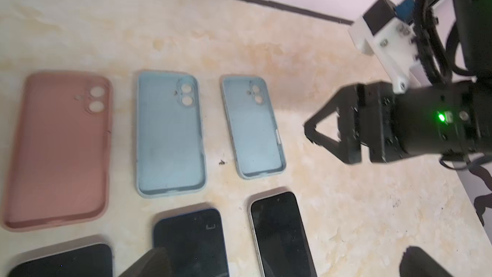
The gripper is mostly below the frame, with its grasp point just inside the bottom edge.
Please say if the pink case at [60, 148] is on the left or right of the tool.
left
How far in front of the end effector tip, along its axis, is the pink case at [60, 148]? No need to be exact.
about 0.15 metres
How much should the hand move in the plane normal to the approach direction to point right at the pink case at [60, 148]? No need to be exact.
0.22 metres to the left; 0.04 metres down
